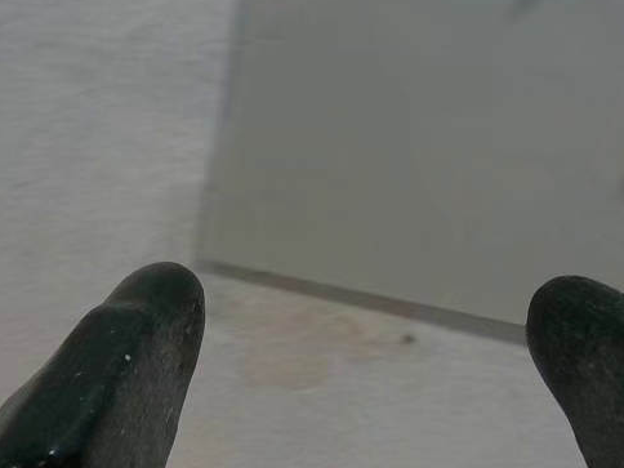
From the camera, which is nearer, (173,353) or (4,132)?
(173,353)

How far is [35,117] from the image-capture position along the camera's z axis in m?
0.196

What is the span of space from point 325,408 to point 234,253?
0.085m

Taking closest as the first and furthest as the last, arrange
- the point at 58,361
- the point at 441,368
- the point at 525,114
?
the point at 58,361, the point at 525,114, the point at 441,368

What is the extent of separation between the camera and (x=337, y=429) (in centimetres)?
24.0

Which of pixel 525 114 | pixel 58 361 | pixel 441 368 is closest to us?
pixel 58 361

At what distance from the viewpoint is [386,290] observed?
0.697 ft

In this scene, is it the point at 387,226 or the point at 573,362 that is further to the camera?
the point at 387,226

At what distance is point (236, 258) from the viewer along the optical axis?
211 mm

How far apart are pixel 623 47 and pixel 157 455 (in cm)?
18.6

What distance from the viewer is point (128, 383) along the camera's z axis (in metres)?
0.065

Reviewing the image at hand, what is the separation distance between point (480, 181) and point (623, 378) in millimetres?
130

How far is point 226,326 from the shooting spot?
0.224 m

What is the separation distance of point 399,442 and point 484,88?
163 mm

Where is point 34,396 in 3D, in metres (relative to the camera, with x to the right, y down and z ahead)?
(-0.033, 0.019, 0.061)

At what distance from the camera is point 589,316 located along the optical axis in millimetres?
80

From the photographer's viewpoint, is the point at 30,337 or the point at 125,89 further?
the point at 30,337

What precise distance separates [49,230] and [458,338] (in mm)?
174

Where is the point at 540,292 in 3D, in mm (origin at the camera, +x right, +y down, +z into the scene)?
(43, 11, 96)

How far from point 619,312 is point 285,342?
16.3 cm

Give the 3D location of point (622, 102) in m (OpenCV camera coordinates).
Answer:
(0.109, -0.046, 0.179)

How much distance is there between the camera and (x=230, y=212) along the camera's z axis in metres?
0.204

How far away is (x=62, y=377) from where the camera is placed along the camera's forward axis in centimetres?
6.4
